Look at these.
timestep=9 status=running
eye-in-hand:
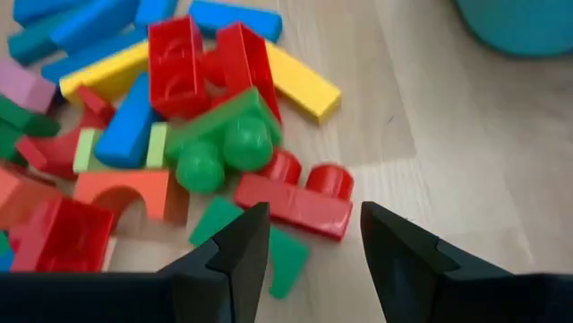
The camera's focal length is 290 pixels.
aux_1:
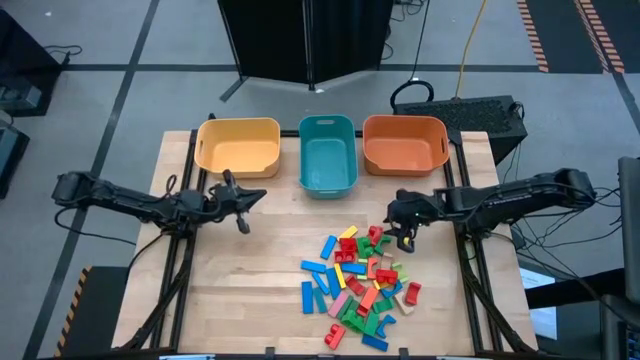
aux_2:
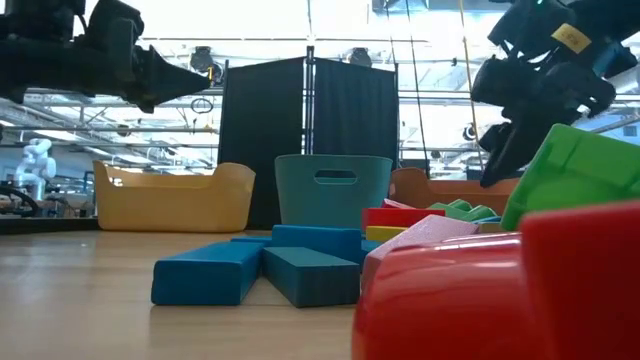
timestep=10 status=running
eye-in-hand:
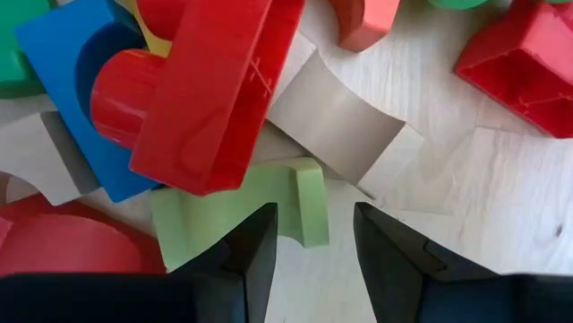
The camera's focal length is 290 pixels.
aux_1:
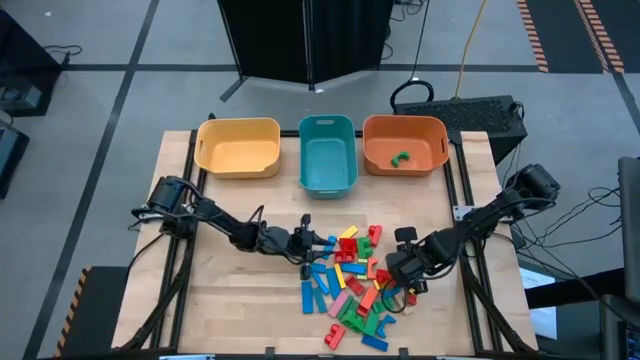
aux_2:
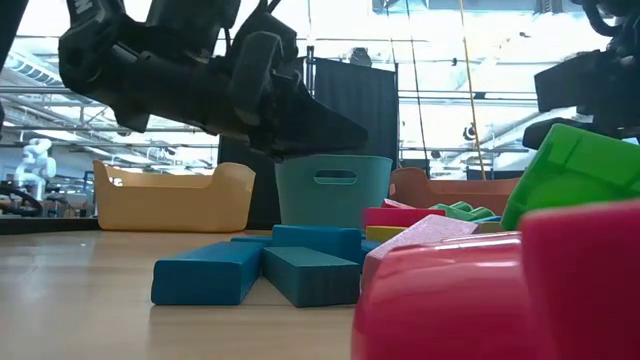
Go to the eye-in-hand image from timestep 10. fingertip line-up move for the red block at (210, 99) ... Left 2.7cm, up 4.6cm.
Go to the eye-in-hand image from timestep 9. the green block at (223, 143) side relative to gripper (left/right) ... Left.
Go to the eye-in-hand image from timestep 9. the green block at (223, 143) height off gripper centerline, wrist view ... Up 0.8cm.
